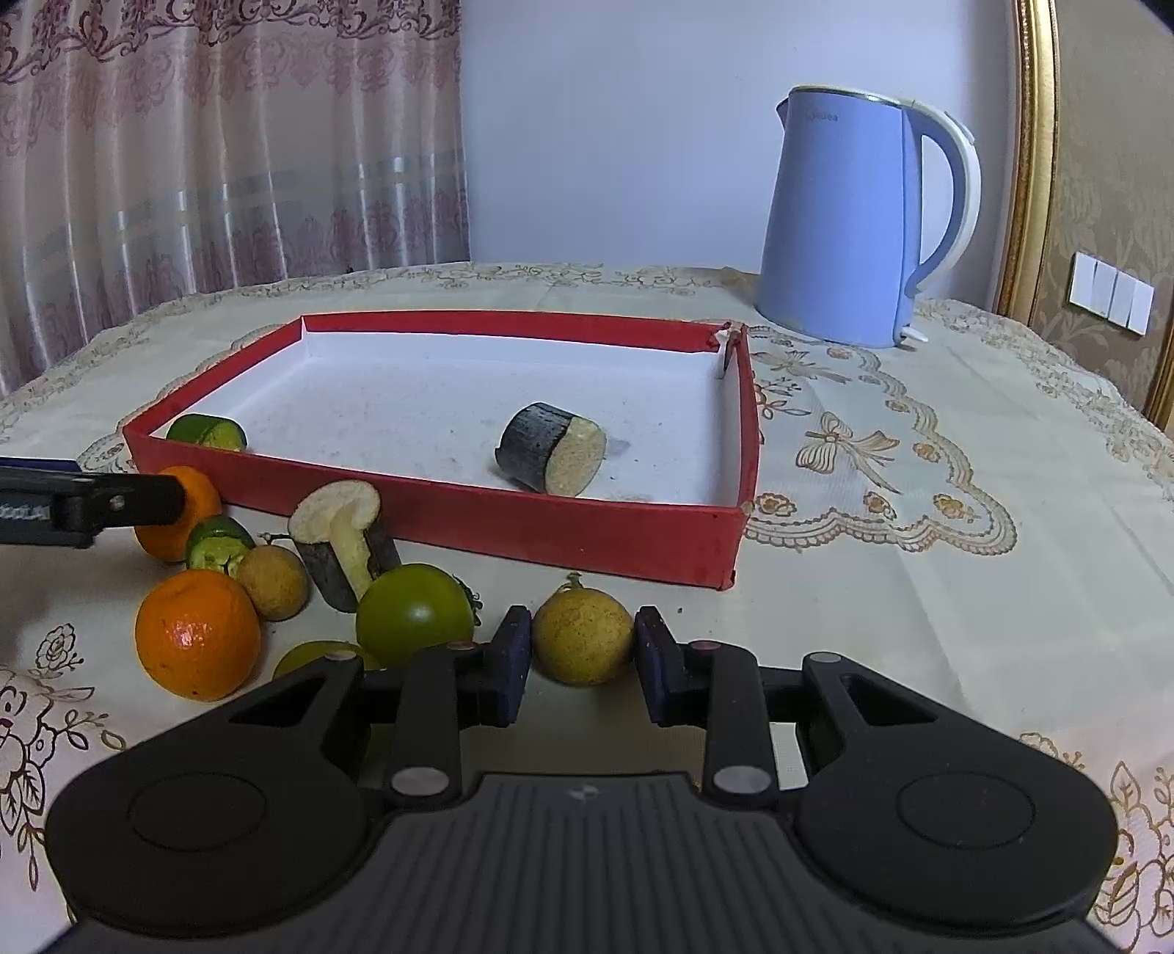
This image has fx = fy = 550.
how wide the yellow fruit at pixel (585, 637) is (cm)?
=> about 3 cm
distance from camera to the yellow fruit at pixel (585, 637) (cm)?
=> about 13 cm
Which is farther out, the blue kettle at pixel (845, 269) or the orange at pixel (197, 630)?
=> the blue kettle
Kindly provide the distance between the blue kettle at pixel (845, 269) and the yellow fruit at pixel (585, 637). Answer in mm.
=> about 415 mm
